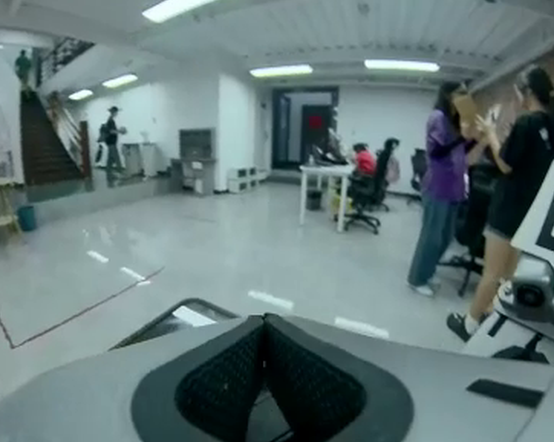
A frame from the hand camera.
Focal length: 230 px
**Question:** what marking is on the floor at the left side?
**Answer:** thin red lines meeting at a corner

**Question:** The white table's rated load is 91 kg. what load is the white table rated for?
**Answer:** 91 kg

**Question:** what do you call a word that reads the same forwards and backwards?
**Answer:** a palindrome

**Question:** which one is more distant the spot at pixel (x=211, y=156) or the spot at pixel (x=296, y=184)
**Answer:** spot at pixel (x=296, y=184)

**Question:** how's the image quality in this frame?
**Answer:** It's a bit soft and low-res, with wide-angle distortion and bright ceiling lights reflecting off the floor.

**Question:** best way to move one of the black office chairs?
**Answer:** roll it slowly by the backrest

